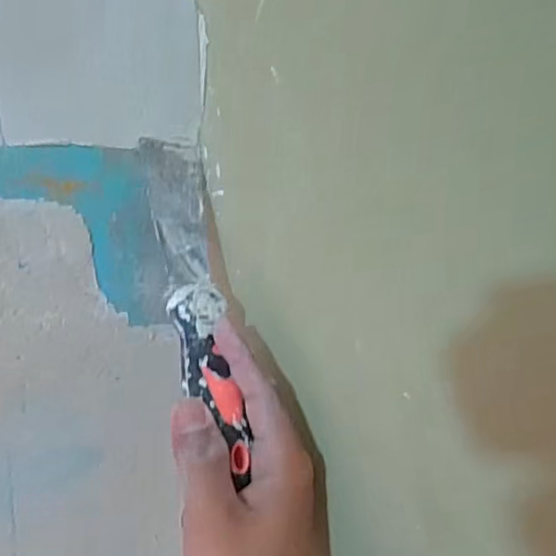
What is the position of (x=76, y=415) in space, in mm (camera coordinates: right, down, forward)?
(-112, 76, 324)

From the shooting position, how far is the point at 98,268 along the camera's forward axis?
0.318 metres

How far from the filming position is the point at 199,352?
0.293 metres

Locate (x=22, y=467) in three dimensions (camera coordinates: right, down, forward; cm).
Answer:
(-13.5, 10.0, 30.7)

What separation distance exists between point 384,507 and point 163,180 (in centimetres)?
20.8

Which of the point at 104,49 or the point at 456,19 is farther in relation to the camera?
the point at 456,19

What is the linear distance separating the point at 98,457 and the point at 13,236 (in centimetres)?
13.7

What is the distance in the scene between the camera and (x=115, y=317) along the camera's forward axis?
330mm

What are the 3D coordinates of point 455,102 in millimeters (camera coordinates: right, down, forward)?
(131, -130, 429)

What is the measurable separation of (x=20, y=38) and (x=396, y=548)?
1.002 feet

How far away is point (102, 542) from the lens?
0.350 meters

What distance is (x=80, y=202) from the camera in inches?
12.04

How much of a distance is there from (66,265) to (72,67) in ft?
0.331

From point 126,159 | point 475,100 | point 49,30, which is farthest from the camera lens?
point 475,100

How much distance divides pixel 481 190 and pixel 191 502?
0.282m

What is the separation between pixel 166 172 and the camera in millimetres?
327

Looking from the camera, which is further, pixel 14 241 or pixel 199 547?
pixel 14 241

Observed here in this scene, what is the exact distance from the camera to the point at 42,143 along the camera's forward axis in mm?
288

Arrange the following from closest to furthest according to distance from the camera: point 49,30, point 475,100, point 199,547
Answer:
point 199,547 < point 49,30 < point 475,100

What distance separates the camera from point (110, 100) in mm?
309

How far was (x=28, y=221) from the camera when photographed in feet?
0.947

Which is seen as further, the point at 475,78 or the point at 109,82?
the point at 475,78

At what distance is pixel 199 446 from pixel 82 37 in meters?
0.211
